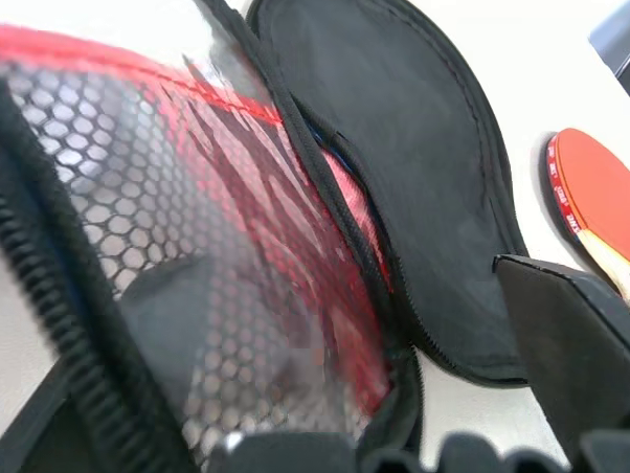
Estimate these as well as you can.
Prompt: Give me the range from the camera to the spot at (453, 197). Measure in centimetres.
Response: 25.4cm or so.

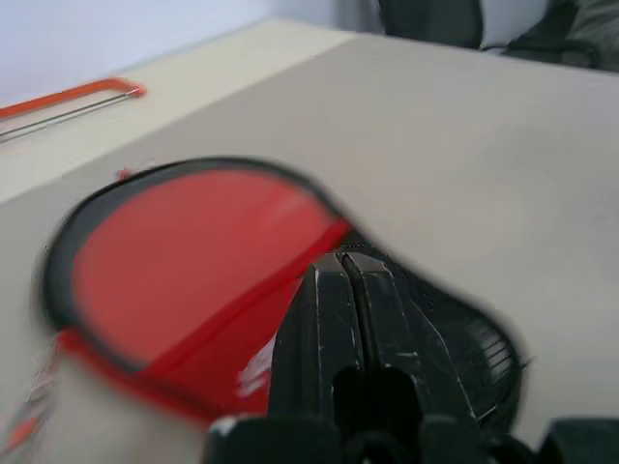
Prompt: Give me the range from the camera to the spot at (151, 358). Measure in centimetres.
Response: 18.5cm or so.

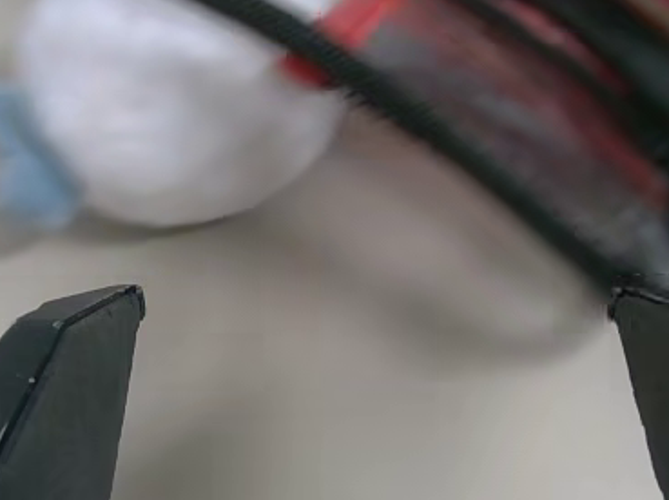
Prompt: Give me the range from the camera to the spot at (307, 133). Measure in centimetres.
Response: 18.4cm or so.

